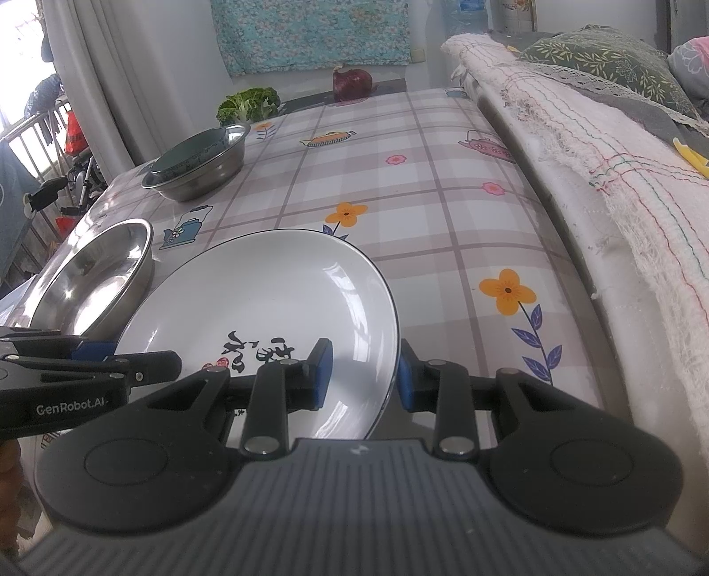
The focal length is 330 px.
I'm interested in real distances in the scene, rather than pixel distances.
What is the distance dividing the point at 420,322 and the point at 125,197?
0.59m

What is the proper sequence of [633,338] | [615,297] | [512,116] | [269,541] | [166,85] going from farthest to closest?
[166,85]
[512,116]
[615,297]
[633,338]
[269,541]

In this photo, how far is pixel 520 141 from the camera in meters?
0.31

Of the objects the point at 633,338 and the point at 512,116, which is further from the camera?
the point at 512,116

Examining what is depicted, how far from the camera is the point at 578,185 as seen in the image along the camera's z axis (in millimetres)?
198

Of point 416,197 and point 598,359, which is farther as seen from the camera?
point 416,197

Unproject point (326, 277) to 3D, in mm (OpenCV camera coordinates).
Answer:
(-19, 3, 190)

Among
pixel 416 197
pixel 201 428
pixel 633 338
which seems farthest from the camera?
pixel 416 197

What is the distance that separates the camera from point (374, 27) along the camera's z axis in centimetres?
162.6

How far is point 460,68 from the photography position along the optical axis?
0.58m

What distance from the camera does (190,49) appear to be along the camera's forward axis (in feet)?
4.92

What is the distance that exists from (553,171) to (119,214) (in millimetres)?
603

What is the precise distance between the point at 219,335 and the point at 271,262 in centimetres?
6.0

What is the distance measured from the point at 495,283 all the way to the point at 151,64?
2026 millimetres

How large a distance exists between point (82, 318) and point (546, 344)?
1.359ft

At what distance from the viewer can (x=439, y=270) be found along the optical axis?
20.9 centimetres

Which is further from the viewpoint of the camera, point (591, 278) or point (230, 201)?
point (230, 201)

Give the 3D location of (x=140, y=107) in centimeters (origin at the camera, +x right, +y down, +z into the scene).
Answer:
(-124.0, -93.1, 140.7)

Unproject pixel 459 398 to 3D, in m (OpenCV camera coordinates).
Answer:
(0.024, 0.030, 0.073)

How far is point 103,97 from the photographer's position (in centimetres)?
117.9

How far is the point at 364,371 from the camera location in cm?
14.6

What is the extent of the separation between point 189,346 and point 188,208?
23.9 centimetres

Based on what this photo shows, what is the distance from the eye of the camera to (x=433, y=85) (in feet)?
6.09
